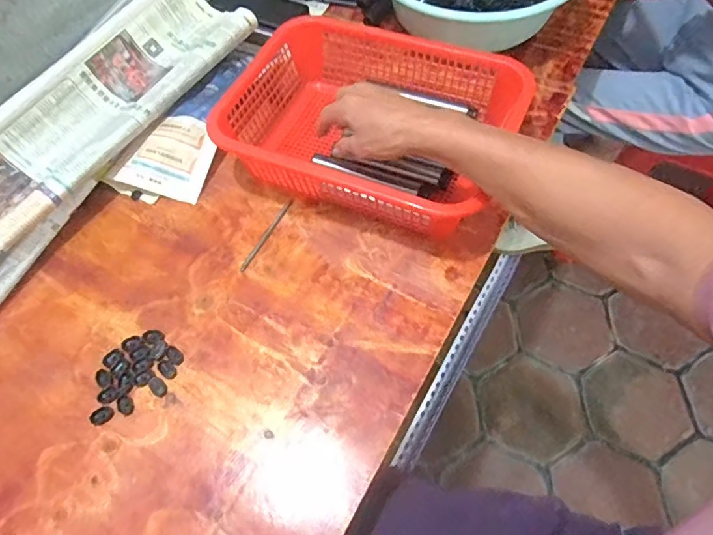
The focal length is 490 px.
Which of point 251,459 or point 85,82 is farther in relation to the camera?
point 85,82

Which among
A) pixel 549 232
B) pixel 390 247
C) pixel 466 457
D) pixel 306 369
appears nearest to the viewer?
pixel 549 232

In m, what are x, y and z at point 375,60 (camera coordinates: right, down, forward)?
(0.025, -0.279, 0.657)

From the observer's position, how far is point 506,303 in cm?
117.6

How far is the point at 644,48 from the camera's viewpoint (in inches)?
36.98

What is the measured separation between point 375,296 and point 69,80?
0.492 meters

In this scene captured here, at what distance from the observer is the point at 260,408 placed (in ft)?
1.575

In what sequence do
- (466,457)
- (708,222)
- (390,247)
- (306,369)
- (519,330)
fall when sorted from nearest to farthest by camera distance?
(708,222) → (306,369) → (390,247) → (466,457) → (519,330)

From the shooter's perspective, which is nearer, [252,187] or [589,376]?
[252,187]

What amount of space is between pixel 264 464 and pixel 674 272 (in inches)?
14.72

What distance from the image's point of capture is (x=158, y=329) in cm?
52.6

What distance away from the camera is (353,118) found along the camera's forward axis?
0.513m

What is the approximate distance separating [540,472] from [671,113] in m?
0.724

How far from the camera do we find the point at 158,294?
54.9 centimetres

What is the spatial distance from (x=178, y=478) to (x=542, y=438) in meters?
0.852

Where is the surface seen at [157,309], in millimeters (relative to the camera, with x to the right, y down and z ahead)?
(-225, 47, 540)

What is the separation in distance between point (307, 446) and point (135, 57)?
57.2cm

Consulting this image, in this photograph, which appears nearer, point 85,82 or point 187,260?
point 187,260

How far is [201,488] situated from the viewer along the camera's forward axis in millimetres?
444

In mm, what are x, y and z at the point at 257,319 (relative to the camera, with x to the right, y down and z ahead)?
(-109, 58, 530)

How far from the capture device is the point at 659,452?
1.029 m

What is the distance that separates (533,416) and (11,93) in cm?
110.1

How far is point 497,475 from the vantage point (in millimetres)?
1022
